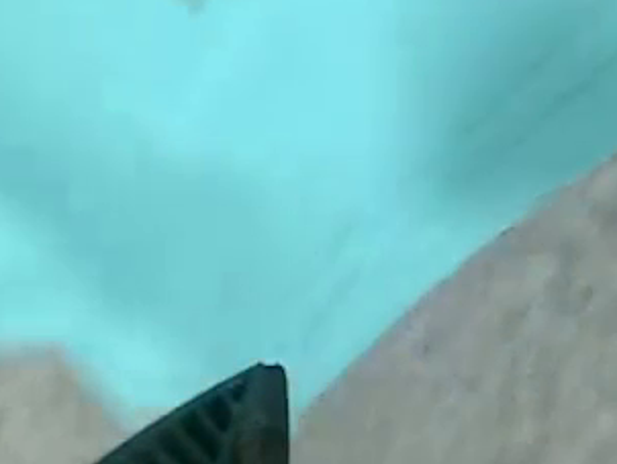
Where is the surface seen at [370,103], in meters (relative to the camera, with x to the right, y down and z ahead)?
(0.012, -0.025, 0.182)

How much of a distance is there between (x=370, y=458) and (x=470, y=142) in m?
0.079

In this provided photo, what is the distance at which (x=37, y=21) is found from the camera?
0.179 meters

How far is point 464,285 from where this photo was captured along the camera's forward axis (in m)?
0.197

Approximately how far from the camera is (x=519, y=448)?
8.33 inches

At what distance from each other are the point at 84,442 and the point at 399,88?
11.0cm

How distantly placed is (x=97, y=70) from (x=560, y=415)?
0.126m

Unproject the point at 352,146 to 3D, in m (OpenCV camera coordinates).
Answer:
(0.009, -0.017, 0.185)

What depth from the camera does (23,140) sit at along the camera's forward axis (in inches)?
7.44

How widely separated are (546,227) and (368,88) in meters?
0.048

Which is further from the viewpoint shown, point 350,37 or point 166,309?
point 166,309

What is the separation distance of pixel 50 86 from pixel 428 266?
0.085m

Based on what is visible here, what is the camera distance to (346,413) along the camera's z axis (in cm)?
21.0

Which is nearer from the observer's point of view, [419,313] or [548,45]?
[548,45]

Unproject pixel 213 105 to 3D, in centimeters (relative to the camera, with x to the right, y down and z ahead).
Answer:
(-1.9, -2.5, 18.4)

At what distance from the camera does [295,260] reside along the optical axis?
196 millimetres

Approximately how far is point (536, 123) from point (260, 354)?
3.07 inches

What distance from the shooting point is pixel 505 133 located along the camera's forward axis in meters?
0.183

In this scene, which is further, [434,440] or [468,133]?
[434,440]

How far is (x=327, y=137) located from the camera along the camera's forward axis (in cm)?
18.5

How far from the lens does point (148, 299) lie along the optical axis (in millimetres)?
202
